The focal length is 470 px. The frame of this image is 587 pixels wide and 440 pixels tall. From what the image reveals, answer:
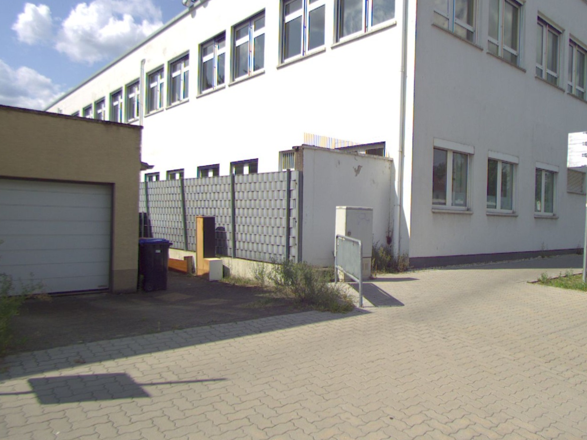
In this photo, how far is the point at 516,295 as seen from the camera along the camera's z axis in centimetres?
802

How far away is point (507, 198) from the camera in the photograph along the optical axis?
14723 mm

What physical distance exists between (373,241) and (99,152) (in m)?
5.66

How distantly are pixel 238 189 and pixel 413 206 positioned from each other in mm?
4389

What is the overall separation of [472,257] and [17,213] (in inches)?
435

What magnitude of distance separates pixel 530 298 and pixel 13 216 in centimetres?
924

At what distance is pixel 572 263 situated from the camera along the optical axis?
13891 mm

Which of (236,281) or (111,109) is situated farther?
(111,109)

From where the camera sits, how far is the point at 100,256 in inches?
389

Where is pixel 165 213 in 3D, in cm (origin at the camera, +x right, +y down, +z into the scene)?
(-394, -19, 1502)

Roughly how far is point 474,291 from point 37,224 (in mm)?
8184

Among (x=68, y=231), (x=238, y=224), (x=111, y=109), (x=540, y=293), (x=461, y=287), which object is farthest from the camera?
(x=111, y=109)

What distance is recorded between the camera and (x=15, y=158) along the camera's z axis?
28.6 feet

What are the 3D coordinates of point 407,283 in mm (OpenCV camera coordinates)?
(2226, 1189, 9013)

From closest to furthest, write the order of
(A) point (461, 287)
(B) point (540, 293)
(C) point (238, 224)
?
1. (B) point (540, 293)
2. (A) point (461, 287)
3. (C) point (238, 224)

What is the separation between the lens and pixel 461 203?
13127 mm

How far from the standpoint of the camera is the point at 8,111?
338 inches

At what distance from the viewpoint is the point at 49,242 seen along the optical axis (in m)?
9.31

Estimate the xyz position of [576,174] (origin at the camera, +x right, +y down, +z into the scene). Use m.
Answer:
(11.32, -1.76, 18.05)

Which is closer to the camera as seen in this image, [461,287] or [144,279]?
[461,287]

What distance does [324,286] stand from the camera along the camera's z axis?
833 cm

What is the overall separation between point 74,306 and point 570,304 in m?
8.11

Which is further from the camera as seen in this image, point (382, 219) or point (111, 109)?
point (111, 109)
